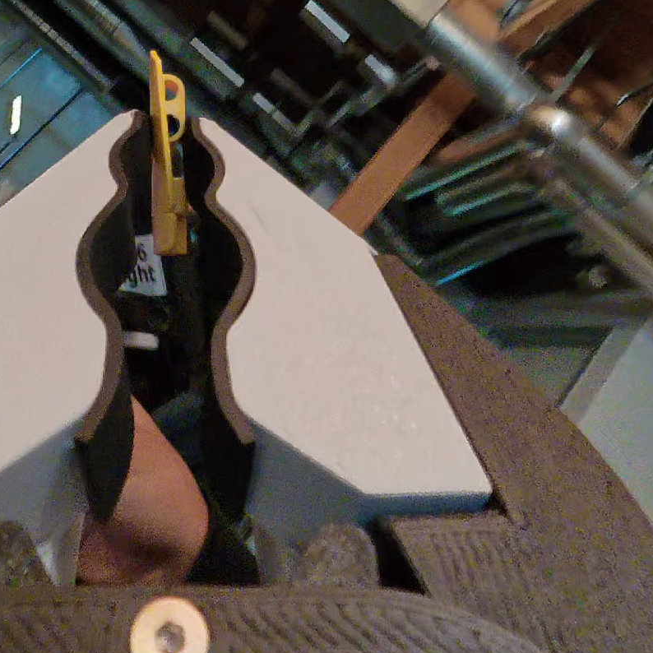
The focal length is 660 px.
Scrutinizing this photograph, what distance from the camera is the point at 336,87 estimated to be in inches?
169.16

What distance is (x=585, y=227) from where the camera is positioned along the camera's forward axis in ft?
9.962

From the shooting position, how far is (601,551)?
0.237ft

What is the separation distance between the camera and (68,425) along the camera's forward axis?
0.070m

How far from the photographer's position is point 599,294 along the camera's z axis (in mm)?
3775

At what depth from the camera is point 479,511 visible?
0.073 m

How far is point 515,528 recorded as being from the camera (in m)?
0.072

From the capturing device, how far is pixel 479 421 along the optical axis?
0.080 meters

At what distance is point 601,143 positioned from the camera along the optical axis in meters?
2.689
